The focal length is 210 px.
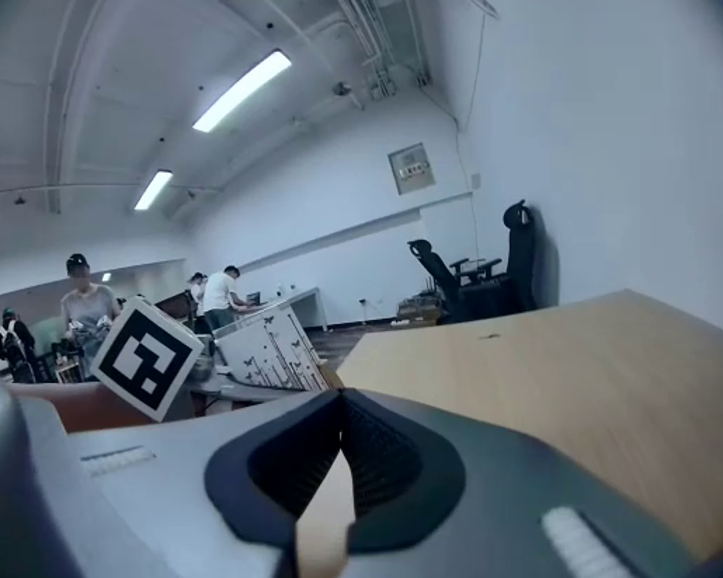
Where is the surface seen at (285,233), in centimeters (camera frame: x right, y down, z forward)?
(-117.3, -87.0, 311.7)

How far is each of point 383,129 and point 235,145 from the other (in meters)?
2.17

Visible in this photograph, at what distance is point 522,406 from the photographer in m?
0.29

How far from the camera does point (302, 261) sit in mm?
3238

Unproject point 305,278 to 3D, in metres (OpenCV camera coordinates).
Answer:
(-0.895, -0.169, 3.302)

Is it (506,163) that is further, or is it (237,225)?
(237,225)

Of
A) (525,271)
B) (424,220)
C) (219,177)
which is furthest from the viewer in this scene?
(219,177)

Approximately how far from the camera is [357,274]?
300.0cm

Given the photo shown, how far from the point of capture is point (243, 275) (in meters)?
3.76

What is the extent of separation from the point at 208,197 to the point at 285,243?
2201mm

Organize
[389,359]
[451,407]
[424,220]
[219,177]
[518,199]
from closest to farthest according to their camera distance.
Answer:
[451,407], [389,359], [518,199], [424,220], [219,177]

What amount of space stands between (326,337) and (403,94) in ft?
11.22

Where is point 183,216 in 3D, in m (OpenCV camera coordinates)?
(-4.014, -1.662, 3.736)

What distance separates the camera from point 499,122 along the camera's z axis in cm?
109.6

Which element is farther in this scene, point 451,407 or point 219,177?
point 219,177

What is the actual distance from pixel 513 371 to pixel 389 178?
257.5 cm

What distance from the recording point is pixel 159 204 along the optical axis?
10.118ft

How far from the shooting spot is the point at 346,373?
1.834 feet

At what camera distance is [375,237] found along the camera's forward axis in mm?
2782

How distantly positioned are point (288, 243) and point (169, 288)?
13.848 feet

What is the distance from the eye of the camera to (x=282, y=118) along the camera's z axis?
2270mm

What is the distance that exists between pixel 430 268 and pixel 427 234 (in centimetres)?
68.3
